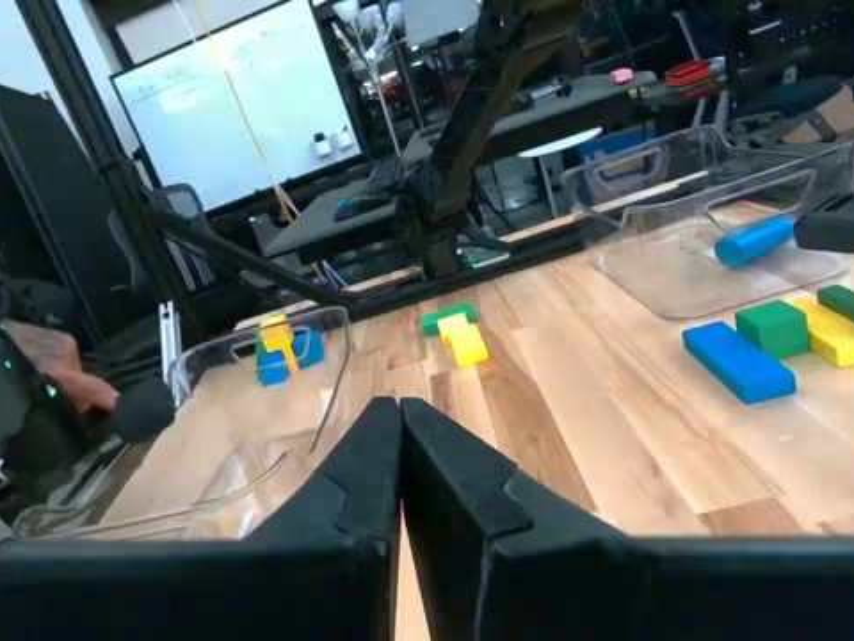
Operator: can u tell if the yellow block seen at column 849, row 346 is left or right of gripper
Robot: Right
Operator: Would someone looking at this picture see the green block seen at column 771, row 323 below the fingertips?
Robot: No
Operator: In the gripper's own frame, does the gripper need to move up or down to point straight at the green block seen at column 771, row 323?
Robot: Down
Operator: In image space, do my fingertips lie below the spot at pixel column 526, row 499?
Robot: No
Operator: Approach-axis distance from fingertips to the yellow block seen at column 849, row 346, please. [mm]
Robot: Around 235mm
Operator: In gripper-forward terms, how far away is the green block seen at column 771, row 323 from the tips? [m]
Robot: Around 0.266m
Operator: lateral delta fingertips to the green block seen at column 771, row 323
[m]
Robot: Right by 0.271m
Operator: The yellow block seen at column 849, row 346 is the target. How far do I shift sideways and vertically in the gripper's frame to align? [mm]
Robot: Right by 300mm; down by 85mm
